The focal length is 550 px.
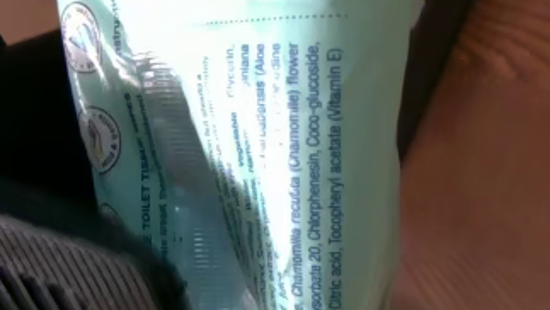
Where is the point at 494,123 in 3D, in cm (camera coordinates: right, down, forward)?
(16.6, -2.4, 41.0)

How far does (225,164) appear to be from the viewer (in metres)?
0.076

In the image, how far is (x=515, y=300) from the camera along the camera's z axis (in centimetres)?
34.4

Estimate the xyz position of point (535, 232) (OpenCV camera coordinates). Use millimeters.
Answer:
(168, 50, 344)

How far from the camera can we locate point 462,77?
46.5cm

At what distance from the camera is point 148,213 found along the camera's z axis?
101mm

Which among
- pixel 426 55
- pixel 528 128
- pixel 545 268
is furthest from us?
pixel 426 55

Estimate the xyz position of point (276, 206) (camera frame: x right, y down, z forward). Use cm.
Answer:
(0.0, 0.7, 7.0)

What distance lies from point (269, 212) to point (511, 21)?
41.4 cm

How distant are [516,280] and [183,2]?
0.337 m

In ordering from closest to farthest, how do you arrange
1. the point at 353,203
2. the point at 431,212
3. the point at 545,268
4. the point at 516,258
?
the point at 353,203
the point at 545,268
the point at 516,258
the point at 431,212

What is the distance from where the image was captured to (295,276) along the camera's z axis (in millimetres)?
70

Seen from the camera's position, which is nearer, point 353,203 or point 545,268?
point 353,203

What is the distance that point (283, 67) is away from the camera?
67 mm

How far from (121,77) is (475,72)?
407mm

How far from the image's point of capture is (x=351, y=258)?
7.0 centimetres

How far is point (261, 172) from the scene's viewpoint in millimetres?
70

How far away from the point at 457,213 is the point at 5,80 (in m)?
0.364

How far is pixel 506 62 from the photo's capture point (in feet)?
1.368

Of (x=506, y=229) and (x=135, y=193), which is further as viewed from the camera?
(x=506, y=229)

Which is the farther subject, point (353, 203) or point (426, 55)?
point (426, 55)
